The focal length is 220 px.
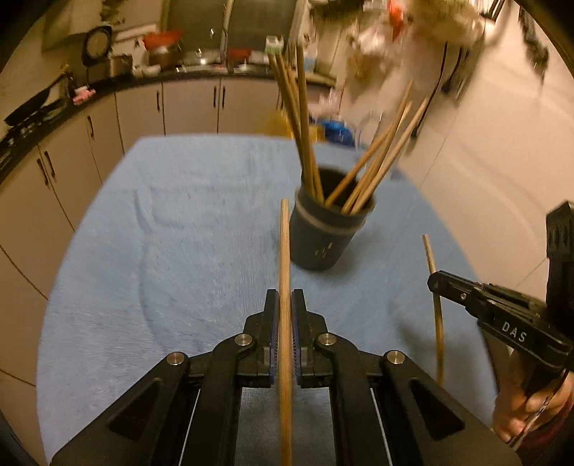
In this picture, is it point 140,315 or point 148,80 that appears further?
point 148,80

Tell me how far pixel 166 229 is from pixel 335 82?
1.393 m

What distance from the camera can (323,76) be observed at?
1251mm

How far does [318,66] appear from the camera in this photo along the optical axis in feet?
4.210

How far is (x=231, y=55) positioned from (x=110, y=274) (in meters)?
1.814

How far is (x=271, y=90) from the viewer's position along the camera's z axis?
3.697 ft

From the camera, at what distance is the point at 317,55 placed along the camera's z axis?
49.07 inches

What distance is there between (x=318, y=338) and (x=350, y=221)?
0.161 meters

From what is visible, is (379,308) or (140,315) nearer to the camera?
(140,315)

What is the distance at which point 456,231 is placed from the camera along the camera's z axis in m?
0.499

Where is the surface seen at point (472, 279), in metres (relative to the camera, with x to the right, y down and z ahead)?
(0.369, 0.080, 0.315)

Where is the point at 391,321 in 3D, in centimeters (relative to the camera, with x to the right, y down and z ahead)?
(13.1, 10.1, 23.6)

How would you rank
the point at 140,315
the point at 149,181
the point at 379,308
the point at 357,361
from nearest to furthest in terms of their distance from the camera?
the point at 357,361 < the point at 140,315 < the point at 379,308 < the point at 149,181

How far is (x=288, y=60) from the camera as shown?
132.8 centimetres

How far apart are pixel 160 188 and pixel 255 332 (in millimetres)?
324

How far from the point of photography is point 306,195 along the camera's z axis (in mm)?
222

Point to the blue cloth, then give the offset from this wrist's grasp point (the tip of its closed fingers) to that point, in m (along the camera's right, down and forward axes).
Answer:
(179, 251), offset (-0.128, -0.020, 0.118)

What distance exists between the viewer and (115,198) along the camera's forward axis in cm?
28.2

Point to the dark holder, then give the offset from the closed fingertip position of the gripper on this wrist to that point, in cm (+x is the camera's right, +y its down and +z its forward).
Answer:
(323,237), offset (4.1, -3.7, 10.5)
